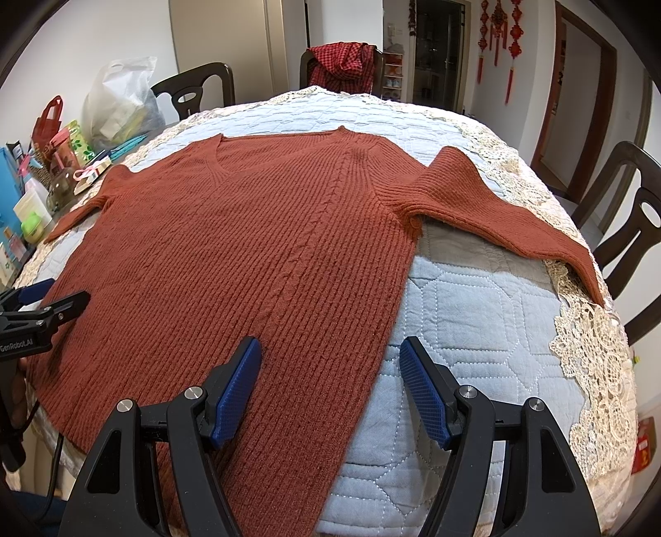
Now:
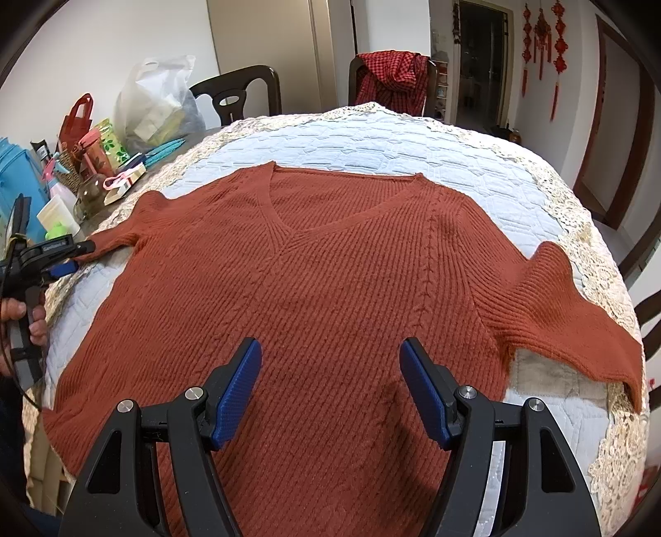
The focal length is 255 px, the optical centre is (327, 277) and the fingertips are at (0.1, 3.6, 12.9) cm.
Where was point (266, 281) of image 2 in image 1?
[206, 202]
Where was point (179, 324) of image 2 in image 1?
[135, 242]
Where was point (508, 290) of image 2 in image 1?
[408, 183]
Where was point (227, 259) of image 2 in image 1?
[178, 197]
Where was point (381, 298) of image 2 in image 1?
[294, 199]
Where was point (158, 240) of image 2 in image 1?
[124, 198]
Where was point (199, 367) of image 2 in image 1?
[147, 263]
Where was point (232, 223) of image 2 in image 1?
[184, 176]
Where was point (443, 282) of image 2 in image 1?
[349, 185]
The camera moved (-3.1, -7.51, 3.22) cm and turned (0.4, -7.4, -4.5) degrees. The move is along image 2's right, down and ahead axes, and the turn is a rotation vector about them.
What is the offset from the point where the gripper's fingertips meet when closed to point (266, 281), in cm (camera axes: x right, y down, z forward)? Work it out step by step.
In image 1: (206, 202)
Lens distortion: too large to triangulate
Depth ≈ 18.2 cm
Right of the camera = (x − centre x) × depth / focal length = (266 − 327) × 18.2 / 255 = -4.4 cm
Down from the camera = (y − centre y) × depth / focal length = (281 − 277) × 18.2 / 255 = 0.3 cm
Offset = (right, down, depth) − fingertips = (-4.4, 0.3, 18.2) − (0.1, 3.6, 12.9) = (-4.5, -3.3, 5.3) cm
Between the fingers? no
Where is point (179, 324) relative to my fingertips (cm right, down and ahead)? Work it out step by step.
In image 1: (135, 242)
Lens distortion: too large to triangulate
Depth ≈ 16.2 cm
Right of the camera ≈ -10.9 cm
Down from the camera ≈ 3.4 cm
Offset = (right, down, depth) − fingertips = (-10.9, 3.4, 16.2) − (0.1, 3.6, 12.9) = (-11.0, -0.2, 3.3) cm
Between the fingers? no
